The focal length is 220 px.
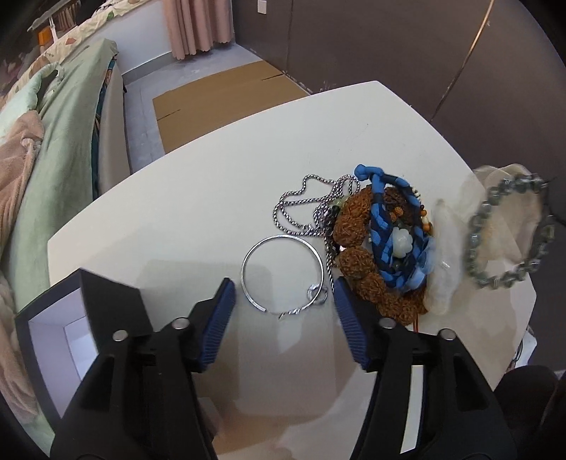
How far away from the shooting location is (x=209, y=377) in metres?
0.105

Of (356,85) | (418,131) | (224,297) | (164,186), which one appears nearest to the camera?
(224,297)

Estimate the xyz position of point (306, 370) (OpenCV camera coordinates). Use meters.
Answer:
(0.014, 0.087, 0.111)

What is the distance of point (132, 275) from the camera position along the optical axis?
125 mm

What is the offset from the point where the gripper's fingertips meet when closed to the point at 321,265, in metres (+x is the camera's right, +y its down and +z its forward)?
(0.025, -0.010, 0.006)

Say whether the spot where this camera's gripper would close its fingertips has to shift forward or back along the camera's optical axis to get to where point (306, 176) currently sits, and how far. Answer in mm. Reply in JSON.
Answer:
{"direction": "forward", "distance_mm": 30}

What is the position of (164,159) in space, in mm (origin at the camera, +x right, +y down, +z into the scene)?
(-104, -59, 164)

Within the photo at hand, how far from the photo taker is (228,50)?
43.63 inches

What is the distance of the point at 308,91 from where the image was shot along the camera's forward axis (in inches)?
34.60

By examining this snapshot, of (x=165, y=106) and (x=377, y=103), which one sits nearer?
(x=377, y=103)

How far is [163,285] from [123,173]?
563mm

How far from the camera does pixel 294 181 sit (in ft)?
0.523

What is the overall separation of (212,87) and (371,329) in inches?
46.62

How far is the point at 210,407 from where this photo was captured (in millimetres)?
96

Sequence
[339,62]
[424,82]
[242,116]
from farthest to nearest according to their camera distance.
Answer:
[242,116]
[339,62]
[424,82]

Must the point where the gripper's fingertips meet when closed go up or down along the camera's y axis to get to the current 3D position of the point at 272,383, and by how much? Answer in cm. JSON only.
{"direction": "down", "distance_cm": 5.9}

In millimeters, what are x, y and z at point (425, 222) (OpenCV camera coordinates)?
(94, -3, 123)

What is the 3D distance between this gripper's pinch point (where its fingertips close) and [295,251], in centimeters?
2.3

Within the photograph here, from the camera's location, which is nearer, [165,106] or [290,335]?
[290,335]

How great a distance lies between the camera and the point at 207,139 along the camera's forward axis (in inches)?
6.81

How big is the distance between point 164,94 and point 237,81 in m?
0.411

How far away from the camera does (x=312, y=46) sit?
2.199ft

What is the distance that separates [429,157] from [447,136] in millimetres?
448

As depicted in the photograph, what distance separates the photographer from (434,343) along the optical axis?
61 millimetres

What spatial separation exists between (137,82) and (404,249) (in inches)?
66.53

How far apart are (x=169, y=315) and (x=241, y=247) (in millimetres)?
67

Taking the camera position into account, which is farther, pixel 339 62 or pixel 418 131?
pixel 339 62
